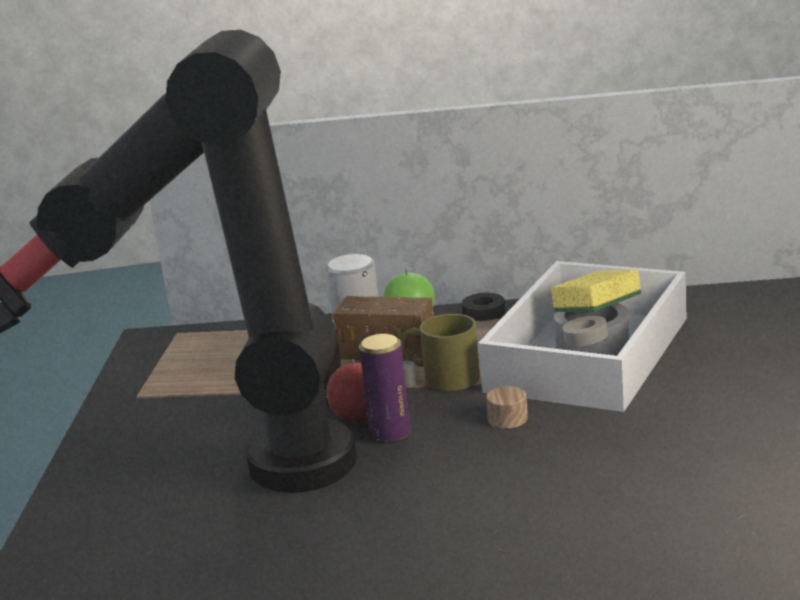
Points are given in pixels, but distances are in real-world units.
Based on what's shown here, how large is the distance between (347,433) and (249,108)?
0.452 meters

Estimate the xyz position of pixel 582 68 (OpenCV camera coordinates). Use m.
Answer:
(0.612, -0.777, 4.409)

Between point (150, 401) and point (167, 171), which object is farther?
point (150, 401)

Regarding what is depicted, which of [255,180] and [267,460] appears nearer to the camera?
[255,180]

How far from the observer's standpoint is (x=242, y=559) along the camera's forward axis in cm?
148.2

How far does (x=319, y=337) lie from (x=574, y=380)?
1.180 feet

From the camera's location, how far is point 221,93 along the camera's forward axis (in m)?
1.419

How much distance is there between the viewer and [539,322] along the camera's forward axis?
6.372 feet

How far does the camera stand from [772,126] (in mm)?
2293

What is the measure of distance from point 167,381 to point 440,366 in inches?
16.42

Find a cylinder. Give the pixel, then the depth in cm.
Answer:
[506,407], 168.4 cm

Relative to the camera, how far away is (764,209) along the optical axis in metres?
2.353

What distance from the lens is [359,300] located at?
6.357ft

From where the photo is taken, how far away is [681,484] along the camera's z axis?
5.029 feet

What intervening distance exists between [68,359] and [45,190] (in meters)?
0.796

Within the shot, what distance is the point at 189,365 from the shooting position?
1.966 m

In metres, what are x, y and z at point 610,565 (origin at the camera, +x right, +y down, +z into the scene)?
(0.224, 0.283, 1.401)

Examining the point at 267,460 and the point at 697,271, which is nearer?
the point at 267,460
